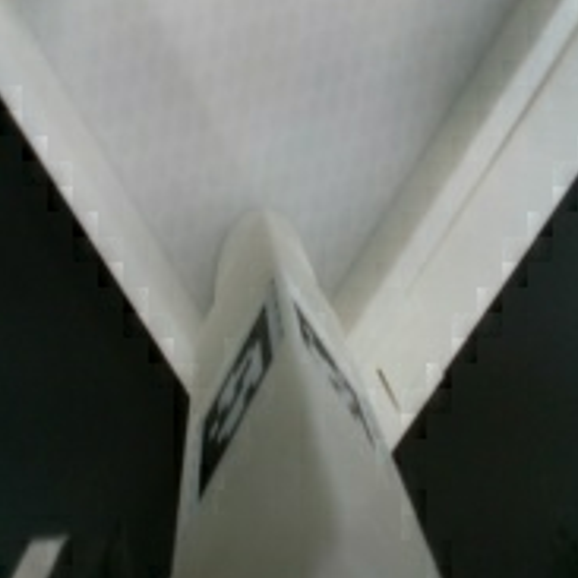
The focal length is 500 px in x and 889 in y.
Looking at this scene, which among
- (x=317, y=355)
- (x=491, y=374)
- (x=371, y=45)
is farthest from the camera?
(x=491, y=374)

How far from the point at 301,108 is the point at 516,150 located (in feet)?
0.225

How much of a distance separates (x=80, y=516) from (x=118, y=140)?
7.8 centimetres

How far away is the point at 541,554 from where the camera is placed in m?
0.209

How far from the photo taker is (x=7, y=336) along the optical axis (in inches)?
6.67

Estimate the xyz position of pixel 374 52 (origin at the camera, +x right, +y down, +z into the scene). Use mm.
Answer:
(29, -45, 168)

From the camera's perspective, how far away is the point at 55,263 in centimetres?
16.8

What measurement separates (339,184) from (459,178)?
4.1cm

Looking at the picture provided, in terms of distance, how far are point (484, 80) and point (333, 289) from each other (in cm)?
6.4

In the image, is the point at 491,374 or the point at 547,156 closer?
the point at 547,156

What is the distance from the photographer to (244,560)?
0.064 metres

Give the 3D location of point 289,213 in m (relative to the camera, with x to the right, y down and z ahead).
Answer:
(0.000, -0.015, 0.173)

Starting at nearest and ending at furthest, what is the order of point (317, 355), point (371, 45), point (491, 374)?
1. point (317, 355)
2. point (371, 45)
3. point (491, 374)

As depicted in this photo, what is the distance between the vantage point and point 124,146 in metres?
0.164

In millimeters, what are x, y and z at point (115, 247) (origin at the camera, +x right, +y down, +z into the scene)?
(-49, -6, 142)

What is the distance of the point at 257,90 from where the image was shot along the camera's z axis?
16.6cm

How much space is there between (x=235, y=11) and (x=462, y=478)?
0.132m

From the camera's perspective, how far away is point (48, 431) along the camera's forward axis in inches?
6.92

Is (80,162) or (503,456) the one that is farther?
(503,456)

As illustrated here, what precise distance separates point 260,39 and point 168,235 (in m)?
0.048

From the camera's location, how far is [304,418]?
6.8 centimetres

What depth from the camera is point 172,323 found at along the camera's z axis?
0.147 meters
